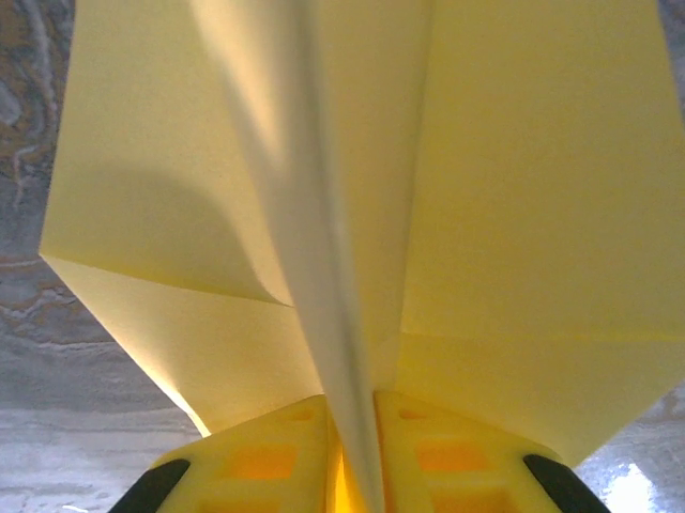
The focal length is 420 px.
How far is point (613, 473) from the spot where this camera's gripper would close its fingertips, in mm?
82

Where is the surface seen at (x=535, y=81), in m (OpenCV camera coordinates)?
(0.033, -0.031, 0.074)

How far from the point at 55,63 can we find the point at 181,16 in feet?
0.066

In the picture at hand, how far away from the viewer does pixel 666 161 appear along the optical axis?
0.274ft

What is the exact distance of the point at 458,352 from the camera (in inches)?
3.37

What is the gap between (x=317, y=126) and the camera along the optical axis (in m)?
0.069

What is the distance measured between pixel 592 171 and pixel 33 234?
0.102 metres

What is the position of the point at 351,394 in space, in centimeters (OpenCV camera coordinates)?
(0.1, 2.8, 8.5)

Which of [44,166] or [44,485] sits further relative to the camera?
[44,485]

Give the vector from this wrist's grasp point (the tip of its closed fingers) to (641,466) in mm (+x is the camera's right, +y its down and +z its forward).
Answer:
(82, 24, 25)

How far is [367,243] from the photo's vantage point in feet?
0.259

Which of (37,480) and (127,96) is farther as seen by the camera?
(37,480)

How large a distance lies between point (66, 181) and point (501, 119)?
7.5cm

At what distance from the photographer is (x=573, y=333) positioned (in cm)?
9.0

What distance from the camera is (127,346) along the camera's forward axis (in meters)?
0.080

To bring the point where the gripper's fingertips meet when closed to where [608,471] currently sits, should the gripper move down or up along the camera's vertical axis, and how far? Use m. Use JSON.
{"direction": "down", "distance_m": 0.025}

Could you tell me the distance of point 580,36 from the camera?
73 mm

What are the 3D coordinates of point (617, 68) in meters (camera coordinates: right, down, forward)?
(0.049, -0.034, 0.076)

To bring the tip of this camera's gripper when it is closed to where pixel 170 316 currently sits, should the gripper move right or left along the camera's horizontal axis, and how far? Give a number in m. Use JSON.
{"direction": "left", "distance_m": 0.035}

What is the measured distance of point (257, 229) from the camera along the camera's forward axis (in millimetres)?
76

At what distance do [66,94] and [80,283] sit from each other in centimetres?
3.2

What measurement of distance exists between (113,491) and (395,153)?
93 mm

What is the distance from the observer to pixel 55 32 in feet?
0.199

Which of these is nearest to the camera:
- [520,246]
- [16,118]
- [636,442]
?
[16,118]

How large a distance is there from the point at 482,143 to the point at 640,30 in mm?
34

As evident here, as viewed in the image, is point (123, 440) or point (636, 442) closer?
point (123, 440)

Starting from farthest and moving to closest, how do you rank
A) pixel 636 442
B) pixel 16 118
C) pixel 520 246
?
pixel 636 442, pixel 520 246, pixel 16 118
